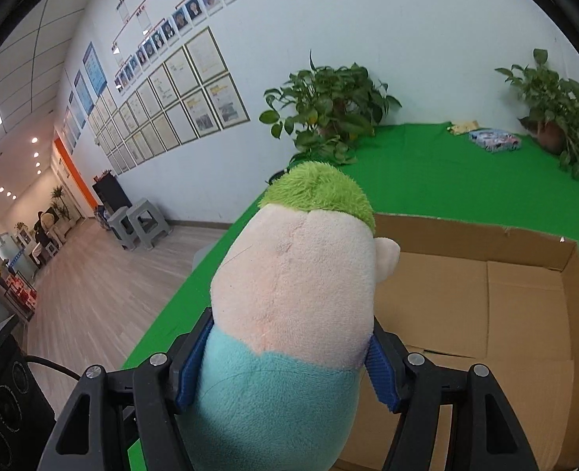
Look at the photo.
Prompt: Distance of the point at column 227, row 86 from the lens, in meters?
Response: ~1.297 m

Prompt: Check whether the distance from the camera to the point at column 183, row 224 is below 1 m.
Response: No

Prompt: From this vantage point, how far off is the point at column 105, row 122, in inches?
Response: ~88.6 in

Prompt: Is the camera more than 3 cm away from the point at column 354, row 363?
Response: Yes

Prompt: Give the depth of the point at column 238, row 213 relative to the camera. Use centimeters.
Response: ~209.5 cm

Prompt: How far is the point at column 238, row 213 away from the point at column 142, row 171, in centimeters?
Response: ~156.7 cm

